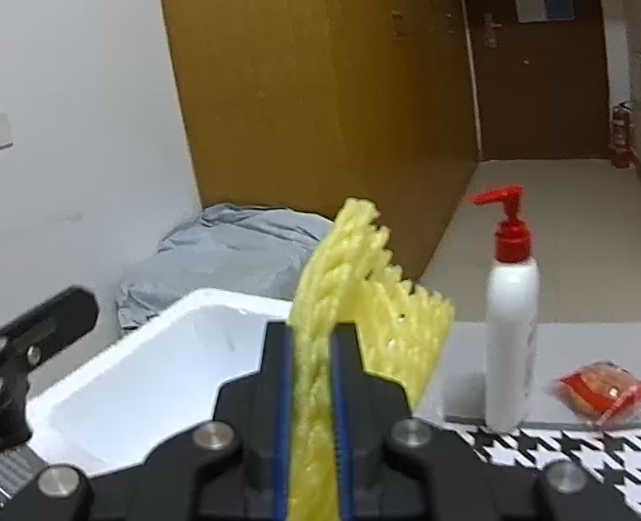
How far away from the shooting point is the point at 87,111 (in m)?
1.269

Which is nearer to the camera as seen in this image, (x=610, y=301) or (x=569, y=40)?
(x=610, y=301)

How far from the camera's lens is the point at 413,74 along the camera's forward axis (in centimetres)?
208.3

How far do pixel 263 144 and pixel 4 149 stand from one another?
791 millimetres

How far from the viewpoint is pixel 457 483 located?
71 millimetres

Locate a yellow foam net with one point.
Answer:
(358, 296)

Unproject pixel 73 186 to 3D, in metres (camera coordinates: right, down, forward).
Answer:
(-0.674, -0.190, 1.253)

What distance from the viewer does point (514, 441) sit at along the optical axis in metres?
0.374

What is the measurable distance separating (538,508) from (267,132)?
1.536m

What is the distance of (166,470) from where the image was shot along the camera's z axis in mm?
74

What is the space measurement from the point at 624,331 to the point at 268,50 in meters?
1.265

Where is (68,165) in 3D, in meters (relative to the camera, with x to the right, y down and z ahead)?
(-0.683, -0.244, 1.232)

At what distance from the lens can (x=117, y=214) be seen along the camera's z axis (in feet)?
4.626

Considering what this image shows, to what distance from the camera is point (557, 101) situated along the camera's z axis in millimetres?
3309

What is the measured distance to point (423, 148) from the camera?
224.1 cm

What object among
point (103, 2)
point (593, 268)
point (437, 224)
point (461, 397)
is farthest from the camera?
point (437, 224)

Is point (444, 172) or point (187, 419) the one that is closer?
point (187, 419)

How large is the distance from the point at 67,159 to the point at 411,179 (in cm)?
136.4
